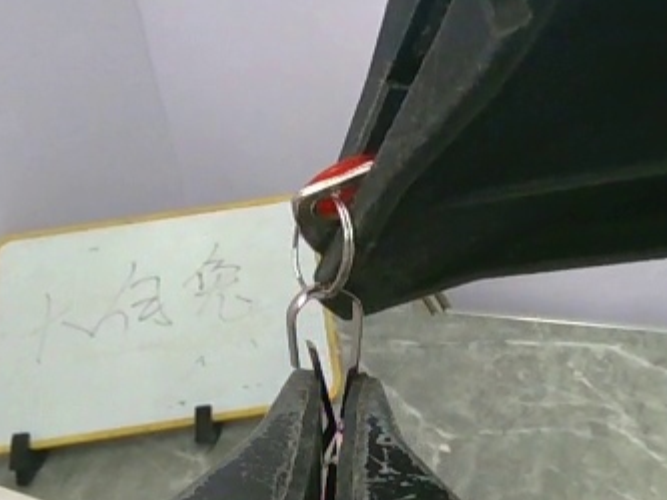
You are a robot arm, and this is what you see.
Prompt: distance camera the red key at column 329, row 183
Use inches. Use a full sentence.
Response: The red key at column 329, row 183 appears at a camera distance of 5.2 in.

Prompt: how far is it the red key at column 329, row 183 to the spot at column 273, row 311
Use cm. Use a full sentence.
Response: Between the red key at column 329, row 183 and the spot at column 273, row 311, the distance is 55.5 cm.

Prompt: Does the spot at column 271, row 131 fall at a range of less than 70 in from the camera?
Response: Yes

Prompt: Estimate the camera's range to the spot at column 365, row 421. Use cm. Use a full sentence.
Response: The distance from the camera to the spot at column 365, row 421 is 11.5 cm.

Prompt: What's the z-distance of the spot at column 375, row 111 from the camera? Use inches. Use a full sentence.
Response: The spot at column 375, row 111 is at a depth of 4.8 in.

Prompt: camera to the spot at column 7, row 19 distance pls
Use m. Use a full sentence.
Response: Looking through the camera, the spot at column 7, row 19 is about 0.716 m away.

